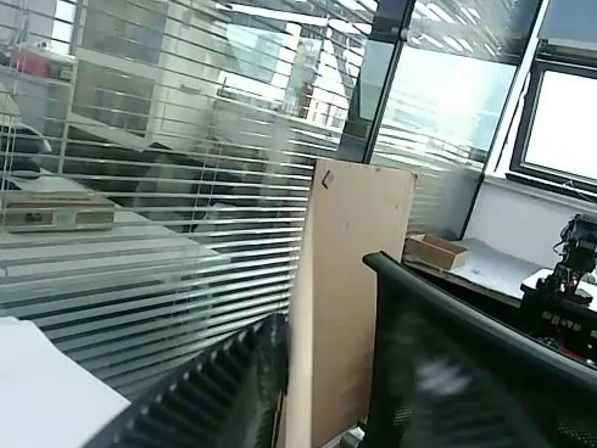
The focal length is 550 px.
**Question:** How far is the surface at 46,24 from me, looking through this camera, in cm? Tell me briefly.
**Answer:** In this image, the depth of the surface at 46,24 is roughly 64.1 cm.

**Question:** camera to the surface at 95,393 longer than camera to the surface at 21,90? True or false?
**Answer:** false

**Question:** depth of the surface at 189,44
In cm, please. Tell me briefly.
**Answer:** The surface at 189,44 sits 80.0 cm from the camera.

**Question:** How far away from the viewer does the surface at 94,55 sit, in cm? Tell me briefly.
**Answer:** From where the picture was taken, the surface at 94,55 is about 69.8 cm away.

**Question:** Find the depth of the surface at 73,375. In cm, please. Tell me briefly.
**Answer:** Measured from the camera, the surface at 73,375 is 56.4 cm away.

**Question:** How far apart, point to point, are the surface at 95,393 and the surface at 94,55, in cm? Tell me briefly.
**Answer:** The straight-line distance between the surface at 95,393 and the surface at 94,55 is 41.0 cm.

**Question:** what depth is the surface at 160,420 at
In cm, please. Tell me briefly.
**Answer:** Measured from the camera, the surface at 160,420 is 9.4 cm away.

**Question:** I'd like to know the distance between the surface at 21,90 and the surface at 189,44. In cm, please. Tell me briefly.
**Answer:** A string stretched from the surface at 21,90 to the surface at 189,44 would measure 24.6 cm.

